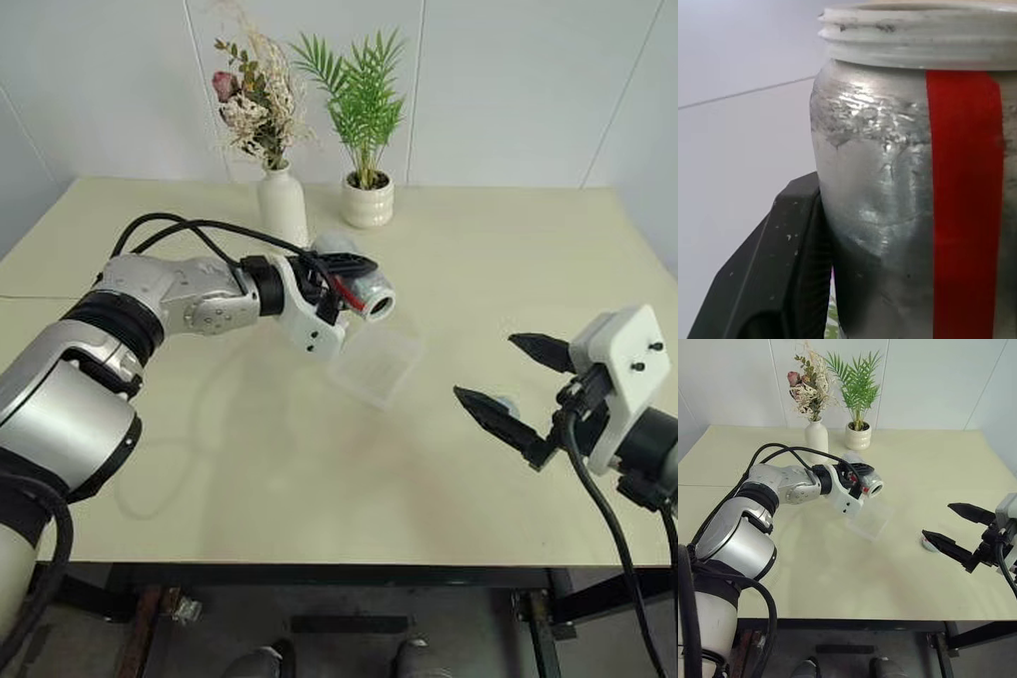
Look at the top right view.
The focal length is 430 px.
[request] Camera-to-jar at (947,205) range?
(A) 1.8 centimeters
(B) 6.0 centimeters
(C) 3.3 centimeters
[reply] B
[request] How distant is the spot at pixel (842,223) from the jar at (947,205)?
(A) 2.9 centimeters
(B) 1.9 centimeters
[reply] B
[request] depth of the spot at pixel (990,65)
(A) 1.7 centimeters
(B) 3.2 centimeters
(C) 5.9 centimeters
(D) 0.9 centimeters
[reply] C
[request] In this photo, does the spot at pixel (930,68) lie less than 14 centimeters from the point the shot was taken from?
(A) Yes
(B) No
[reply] A
